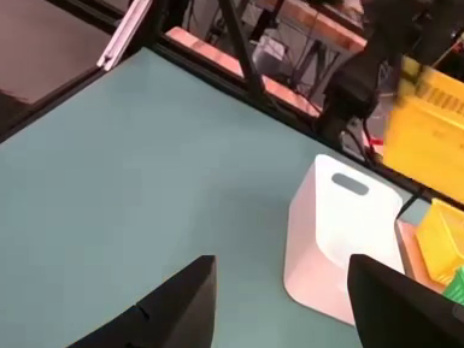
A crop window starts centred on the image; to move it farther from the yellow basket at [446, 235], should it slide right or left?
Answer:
Left.
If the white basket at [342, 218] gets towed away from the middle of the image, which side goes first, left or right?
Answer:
Right.
